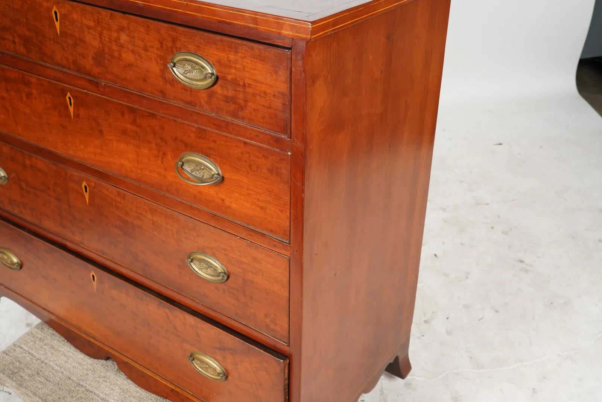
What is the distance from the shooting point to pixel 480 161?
3199 mm

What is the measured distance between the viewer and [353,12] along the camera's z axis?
1.05m

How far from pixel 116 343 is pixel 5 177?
1.82ft

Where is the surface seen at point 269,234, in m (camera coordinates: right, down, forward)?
(-0.06, 0.06, 1.23)

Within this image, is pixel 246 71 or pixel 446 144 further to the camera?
pixel 446 144

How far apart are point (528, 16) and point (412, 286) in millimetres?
2886

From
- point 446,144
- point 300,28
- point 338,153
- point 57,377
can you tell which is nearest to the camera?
point 300,28

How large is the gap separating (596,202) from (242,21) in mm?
2303

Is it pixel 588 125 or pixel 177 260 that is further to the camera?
pixel 588 125

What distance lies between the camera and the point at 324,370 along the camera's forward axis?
1.43 meters

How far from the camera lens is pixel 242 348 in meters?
1.40

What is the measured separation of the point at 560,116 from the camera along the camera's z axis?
145 inches

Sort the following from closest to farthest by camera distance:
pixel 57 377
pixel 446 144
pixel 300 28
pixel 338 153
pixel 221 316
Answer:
pixel 300 28 → pixel 338 153 → pixel 221 316 → pixel 57 377 → pixel 446 144

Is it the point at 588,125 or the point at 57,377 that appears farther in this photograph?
the point at 588,125

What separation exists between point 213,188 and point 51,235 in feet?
2.32

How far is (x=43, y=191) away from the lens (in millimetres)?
1670

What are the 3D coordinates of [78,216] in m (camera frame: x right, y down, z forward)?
(-0.57, 0.04, 1.62)

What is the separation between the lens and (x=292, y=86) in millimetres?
1047

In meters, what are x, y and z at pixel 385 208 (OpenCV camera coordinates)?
(0.19, 0.02, 1.44)

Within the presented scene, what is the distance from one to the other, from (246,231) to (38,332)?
1.15 meters

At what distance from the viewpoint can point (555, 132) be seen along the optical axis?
350 cm

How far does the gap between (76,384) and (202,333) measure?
2.11 feet

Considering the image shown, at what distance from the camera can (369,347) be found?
5.29 ft
